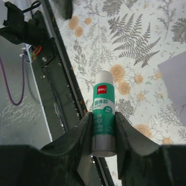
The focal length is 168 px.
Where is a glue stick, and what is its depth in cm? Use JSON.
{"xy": [103, 112], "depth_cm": 13.5}
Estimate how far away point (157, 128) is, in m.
0.334
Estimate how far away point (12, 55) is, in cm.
64.8
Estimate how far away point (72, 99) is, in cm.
46.1
